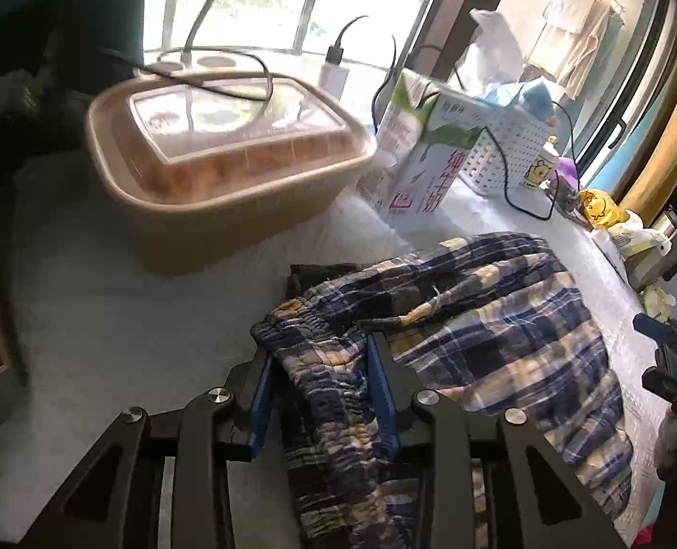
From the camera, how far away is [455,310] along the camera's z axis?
0.139m

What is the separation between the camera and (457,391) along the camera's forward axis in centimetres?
11.6

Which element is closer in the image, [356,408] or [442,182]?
[356,408]

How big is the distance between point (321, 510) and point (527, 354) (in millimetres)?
122

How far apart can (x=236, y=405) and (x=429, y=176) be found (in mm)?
199

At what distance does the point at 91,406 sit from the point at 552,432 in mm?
220

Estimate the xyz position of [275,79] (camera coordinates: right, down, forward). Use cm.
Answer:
(-4.2, -13.5, 16.9)

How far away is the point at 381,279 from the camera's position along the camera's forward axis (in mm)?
134

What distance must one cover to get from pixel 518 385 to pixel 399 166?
15.4 centimetres

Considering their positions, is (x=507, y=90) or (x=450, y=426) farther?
(x=507, y=90)

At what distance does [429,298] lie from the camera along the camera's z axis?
0.453ft

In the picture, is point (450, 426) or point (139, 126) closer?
point (450, 426)

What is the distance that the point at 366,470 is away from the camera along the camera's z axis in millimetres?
86

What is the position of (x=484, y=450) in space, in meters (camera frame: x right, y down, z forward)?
(0.041, 0.049, 0.063)

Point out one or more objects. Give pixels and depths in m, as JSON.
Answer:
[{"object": "milk carton", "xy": [423, 156], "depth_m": 0.185}, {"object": "plaid pants", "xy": [495, 333], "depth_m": 0.131}, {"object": "white cloth", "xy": [111, 314], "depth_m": 0.110}]

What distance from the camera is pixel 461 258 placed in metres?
0.152

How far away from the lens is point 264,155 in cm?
12.6

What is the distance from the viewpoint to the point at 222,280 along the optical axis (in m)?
0.144
